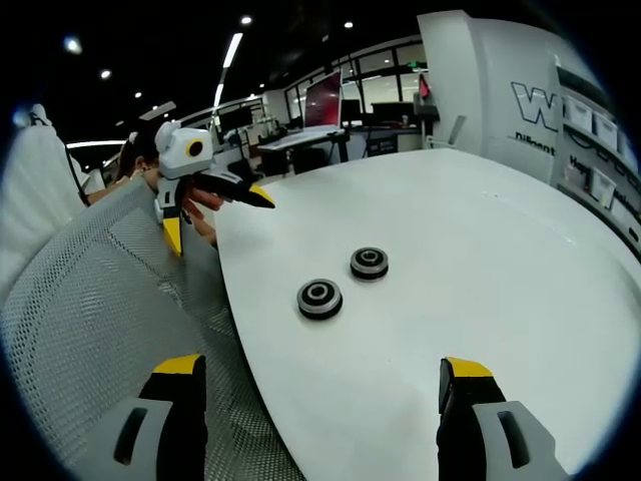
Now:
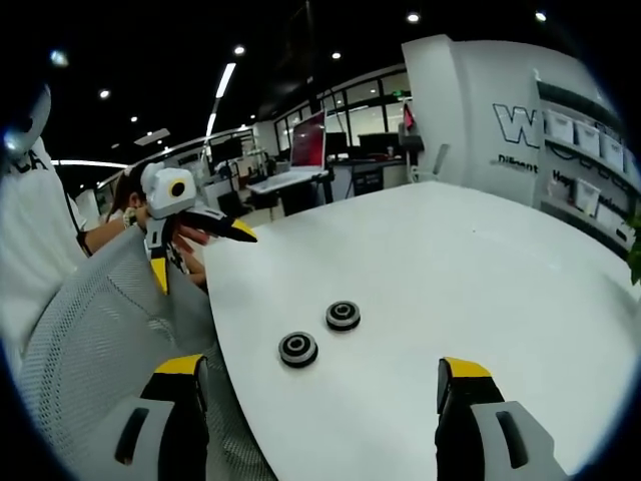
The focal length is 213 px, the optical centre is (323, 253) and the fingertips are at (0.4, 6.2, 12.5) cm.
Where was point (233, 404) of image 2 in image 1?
[242, 366]
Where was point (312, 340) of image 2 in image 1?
[337, 288]
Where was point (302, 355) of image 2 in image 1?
[325, 304]
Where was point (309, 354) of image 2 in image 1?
[333, 304]
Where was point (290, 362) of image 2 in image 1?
[310, 313]
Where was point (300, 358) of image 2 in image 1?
[322, 308]
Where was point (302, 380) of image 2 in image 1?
[324, 334]
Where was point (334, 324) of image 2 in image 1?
[359, 271]
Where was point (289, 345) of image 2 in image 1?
[310, 293]
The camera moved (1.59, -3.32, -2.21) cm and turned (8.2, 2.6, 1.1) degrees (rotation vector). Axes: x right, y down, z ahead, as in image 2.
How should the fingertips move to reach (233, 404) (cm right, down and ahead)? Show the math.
Match in image 1: (242, 366)
Lens distortion: too large to triangulate
Estimated depth ≈ 18.0 cm
Right of the camera ≈ -10.1 cm
Down from the camera ≈ 17.0 cm
Offset = (right, down, depth) - fingertips = (-10.1, 17.0, 18.0) - (0.4, 6.2, 12.5) = (-10.5, 10.8, 5.5) cm
Would the fingertips close on that exact spot? no
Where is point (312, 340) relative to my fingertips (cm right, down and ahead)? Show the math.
Match in image 1: (337, 288)
Lens distortion: too large to triangulate
Estimated depth ≈ 22.2 cm
Right of the camera ≈ -1.2 cm
Down from the camera ≈ 9.6 cm
Offset = (right, down, depth) - fingertips = (-1.2, 9.6, 22.2) - (0.4, 6.2, 12.5) = (-1.6, 3.4, 9.7) cm
Would the fingertips close on that exact spot? no
